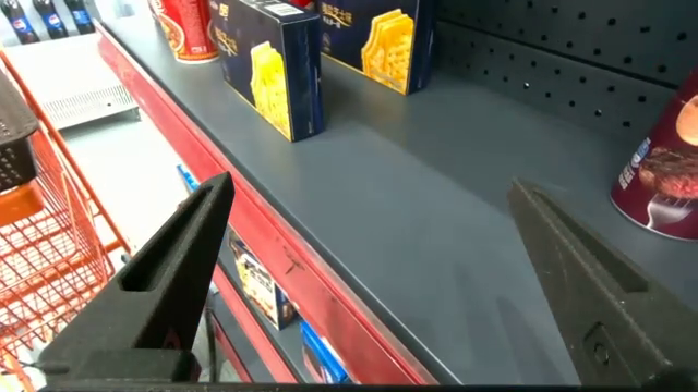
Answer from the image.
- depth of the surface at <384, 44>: 41.8 cm
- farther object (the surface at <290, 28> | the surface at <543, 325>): the surface at <290, 28>
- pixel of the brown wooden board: not in view
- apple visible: no
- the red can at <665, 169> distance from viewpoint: 24.2 cm
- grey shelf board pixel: <414, 207>
